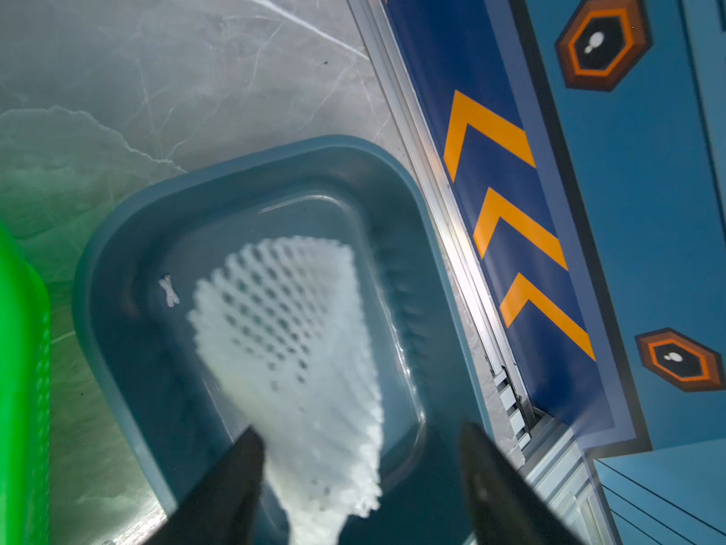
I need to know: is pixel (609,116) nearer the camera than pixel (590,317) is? yes
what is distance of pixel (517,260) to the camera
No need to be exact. 11 in
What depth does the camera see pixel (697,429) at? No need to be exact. 8 in
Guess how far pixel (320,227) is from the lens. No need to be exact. 8 in
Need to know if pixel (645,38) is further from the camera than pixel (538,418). no
